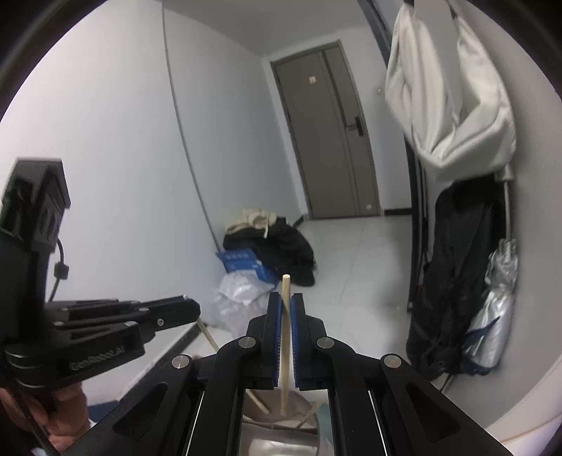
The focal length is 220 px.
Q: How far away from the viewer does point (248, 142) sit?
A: About 1.71 m
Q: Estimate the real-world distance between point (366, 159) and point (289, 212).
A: About 1.01 m
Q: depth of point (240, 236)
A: About 1.32 m
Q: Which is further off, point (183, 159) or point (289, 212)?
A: Point (289, 212)
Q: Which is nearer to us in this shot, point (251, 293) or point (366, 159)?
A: Point (251, 293)
